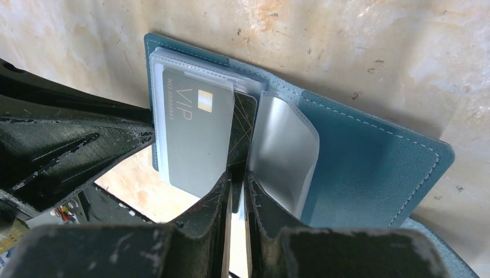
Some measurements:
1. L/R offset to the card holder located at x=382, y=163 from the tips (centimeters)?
right: 6.2 cm
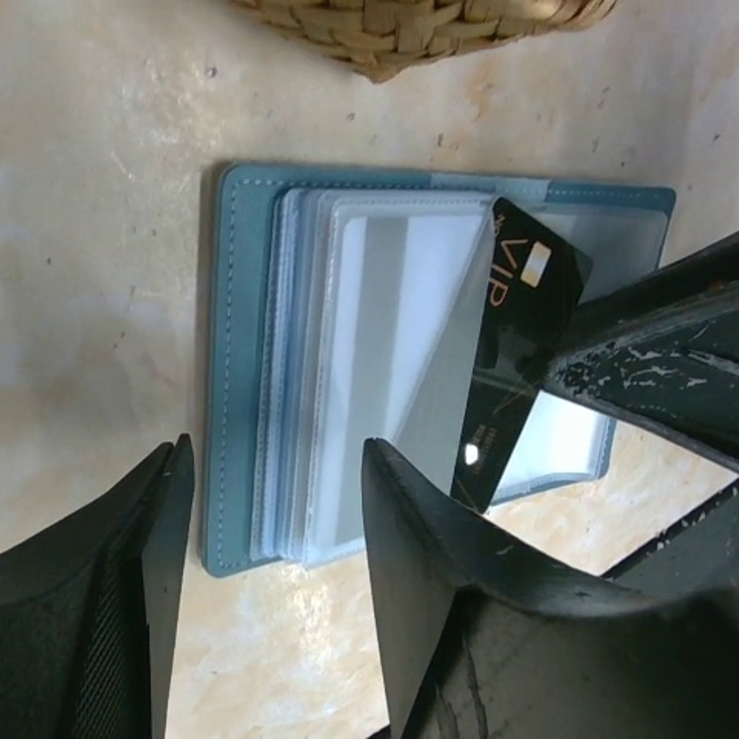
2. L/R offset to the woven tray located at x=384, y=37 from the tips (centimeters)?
right: 1.9 cm
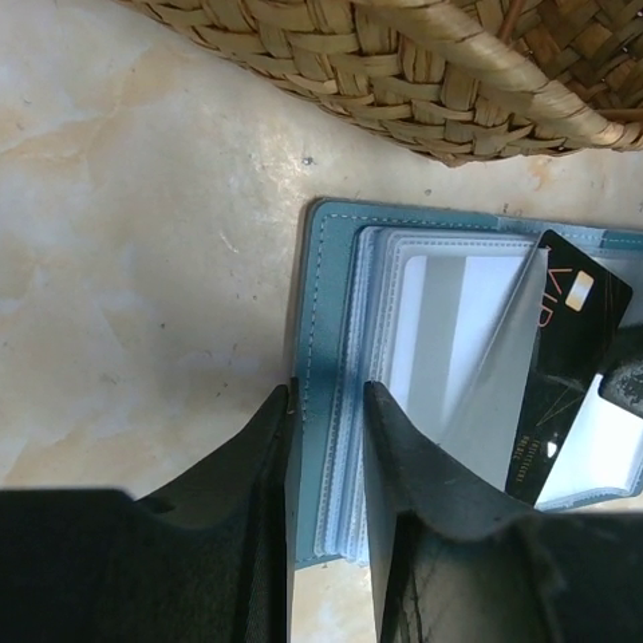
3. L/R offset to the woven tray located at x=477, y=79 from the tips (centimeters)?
right: 2.2 cm
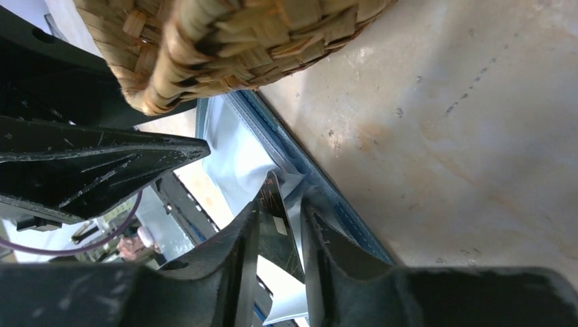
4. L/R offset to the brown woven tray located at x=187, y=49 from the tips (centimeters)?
left: 1.2 cm
